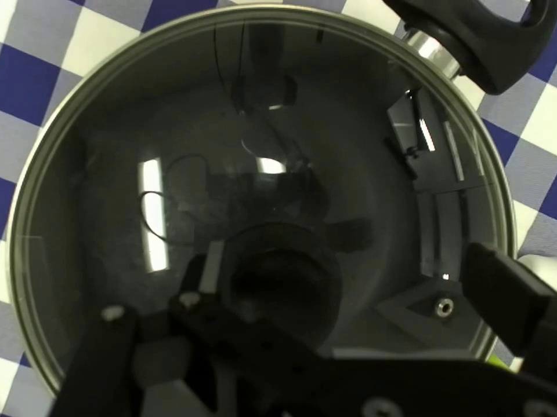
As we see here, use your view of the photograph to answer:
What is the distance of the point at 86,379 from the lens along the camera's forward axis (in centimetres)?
8.6

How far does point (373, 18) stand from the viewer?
302 millimetres

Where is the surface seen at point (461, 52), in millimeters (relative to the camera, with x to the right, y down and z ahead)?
(89, -76, 211)

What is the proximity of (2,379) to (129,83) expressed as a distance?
265mm

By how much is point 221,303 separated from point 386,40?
15.1 cm

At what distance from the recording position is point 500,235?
8.70 inches

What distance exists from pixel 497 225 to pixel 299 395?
0.181 metres

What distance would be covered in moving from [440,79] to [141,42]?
0.140 metres

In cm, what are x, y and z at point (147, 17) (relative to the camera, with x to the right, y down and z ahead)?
(-9.0, -13.1, 28.9)

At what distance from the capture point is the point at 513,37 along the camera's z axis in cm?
20.7

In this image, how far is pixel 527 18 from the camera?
0.693 ft

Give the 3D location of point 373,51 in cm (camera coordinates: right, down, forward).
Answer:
(4.6, -7.6, 20.7)

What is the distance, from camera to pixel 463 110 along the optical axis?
0.680 ft

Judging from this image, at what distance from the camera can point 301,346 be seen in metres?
0.092

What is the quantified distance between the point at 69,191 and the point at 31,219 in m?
0.022

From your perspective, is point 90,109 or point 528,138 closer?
point 90,109

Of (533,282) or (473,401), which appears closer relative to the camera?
(473,401)

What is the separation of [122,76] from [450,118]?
0.160 m

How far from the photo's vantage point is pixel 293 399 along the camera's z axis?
78mm

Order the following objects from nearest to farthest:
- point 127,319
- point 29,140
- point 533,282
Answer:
1. point 127,319
2. point 533,282
3. point 29,140

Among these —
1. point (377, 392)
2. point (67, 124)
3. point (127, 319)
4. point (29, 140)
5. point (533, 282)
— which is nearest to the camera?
point (377, 392)

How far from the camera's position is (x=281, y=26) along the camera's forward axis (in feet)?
0.657

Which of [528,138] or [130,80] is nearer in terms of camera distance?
[130,80]
